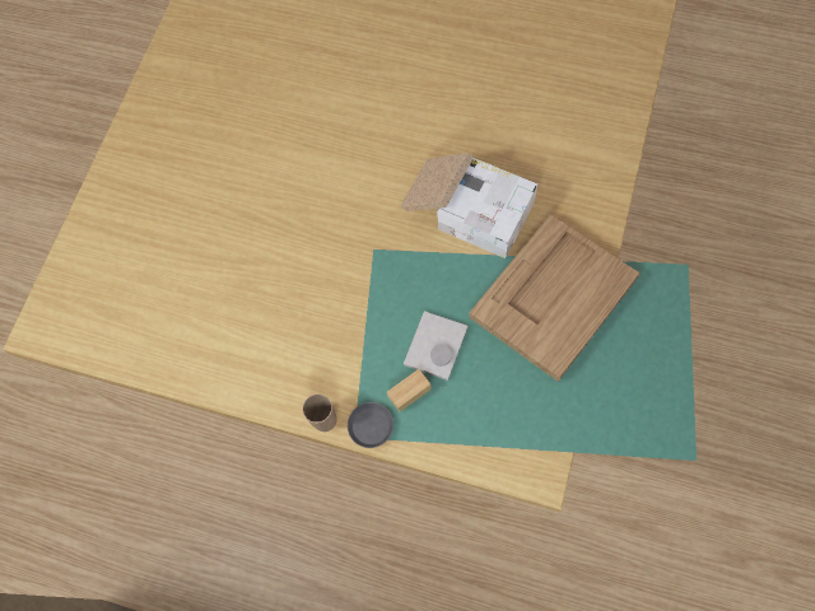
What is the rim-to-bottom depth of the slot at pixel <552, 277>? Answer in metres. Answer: 0.011
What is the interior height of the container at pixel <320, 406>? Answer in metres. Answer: 0.061
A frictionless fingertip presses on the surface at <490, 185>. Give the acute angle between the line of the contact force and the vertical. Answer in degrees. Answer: 0
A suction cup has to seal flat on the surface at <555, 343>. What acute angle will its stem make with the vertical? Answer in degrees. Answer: 0
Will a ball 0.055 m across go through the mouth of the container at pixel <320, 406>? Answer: no
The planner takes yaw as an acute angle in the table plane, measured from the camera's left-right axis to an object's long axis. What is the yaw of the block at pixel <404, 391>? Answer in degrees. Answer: 36
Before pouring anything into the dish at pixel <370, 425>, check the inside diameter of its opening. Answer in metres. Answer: 0.060
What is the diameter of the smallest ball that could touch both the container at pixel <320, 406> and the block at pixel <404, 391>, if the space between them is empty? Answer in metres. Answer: 0.073
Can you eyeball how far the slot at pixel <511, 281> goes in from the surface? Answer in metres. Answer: 0.005
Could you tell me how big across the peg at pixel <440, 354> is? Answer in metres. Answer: 0.029
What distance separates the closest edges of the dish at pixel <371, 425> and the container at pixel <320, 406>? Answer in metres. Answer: 0.016
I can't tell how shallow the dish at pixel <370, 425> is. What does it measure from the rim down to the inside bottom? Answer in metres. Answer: 0.007
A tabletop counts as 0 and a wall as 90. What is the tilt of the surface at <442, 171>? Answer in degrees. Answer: 45
